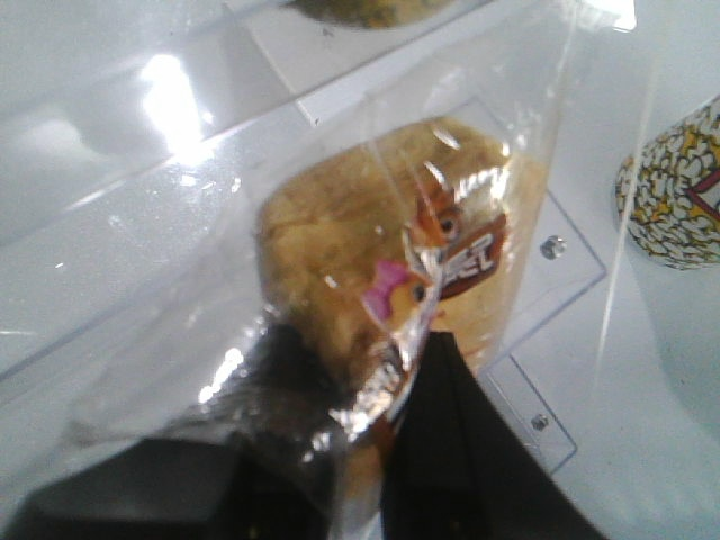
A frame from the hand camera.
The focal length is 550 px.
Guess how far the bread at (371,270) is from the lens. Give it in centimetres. I'd say 10.6 cm.
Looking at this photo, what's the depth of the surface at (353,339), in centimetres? The depth is 9.7 cm.
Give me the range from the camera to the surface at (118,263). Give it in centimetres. It's roughly 27.3 cm from the lens.
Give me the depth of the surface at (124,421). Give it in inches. I'd say 10.1 in.
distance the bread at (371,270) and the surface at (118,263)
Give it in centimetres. That's roughly 20.6 cm.
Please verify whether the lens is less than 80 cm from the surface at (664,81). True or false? true
